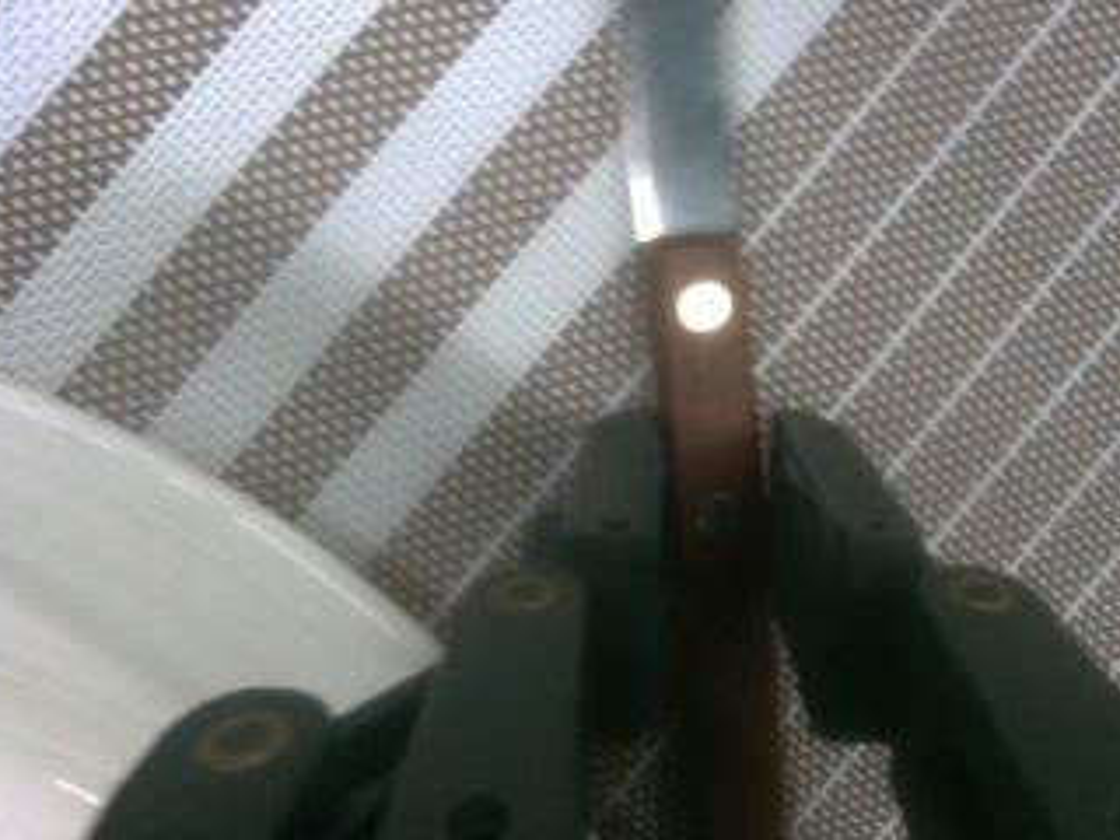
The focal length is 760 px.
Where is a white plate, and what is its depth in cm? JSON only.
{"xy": [117, 596], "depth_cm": 8.2}
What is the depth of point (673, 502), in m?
0.089
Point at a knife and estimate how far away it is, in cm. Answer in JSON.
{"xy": [677, 141], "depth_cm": 9.8}
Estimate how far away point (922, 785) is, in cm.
6.6
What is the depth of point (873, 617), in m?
0.072
